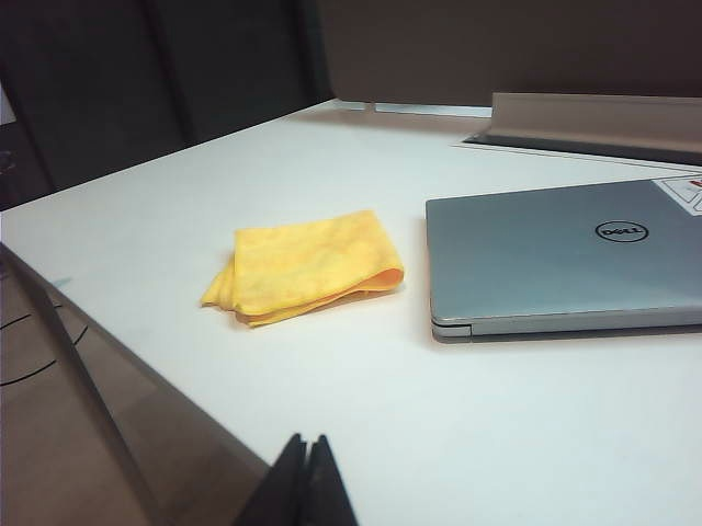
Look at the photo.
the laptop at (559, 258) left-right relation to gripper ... right
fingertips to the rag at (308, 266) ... 36.3 cm
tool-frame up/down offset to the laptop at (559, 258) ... down by 12.3 cm
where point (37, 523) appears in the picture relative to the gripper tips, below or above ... below
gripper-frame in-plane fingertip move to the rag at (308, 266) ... left by 4.2 cm, down by 16.0 cm
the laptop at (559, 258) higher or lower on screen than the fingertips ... higher
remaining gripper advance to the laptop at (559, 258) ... 28.1 cm
